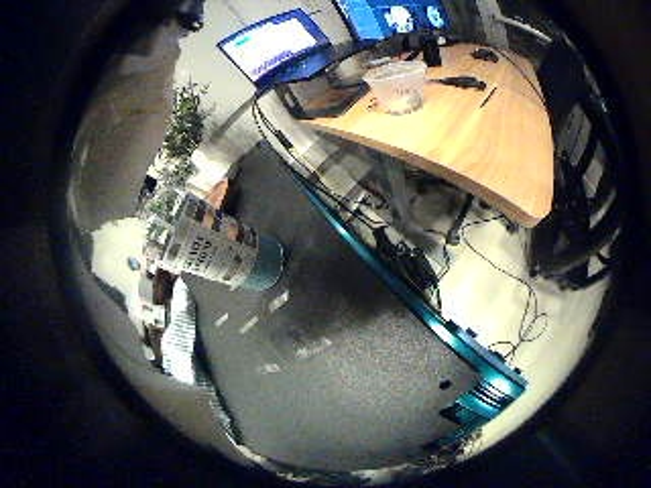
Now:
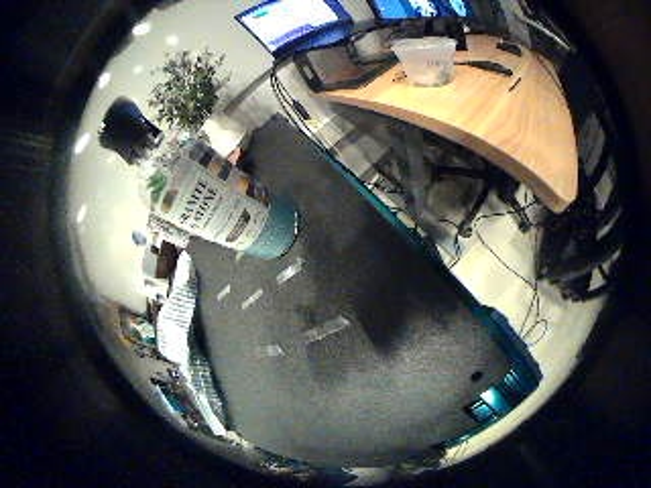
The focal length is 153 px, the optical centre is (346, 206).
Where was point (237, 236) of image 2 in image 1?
[231, 276]
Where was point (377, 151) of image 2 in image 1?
[361, 168]
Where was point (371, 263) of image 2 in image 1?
[346, 292]
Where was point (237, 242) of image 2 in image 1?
[232, 280]
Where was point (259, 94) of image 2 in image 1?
[243, 122]
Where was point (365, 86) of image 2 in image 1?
[343, 113]
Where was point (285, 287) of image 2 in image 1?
[277, 314]
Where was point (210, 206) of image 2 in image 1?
[208, 254]
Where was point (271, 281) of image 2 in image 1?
[264, 309]
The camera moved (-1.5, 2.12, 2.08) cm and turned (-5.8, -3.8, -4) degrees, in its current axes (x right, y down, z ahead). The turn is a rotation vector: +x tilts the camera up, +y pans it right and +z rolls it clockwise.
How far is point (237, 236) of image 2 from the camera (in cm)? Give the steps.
Same point in image 1: (231, 276)
Lens distortion: too large to triangulate
Estimated depth: about 10.5 cm
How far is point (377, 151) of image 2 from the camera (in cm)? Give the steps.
Same point in image 1: (361, 168)
Lens distortion: small
With the camera's turn undone = (361, 168) rotated by (5.8, 3.8, 4) degrees = (375, 152)
Disparity in x = 375 - 377 = -2 px, too small to triangulate
Estimated depth: about 98.9 cm
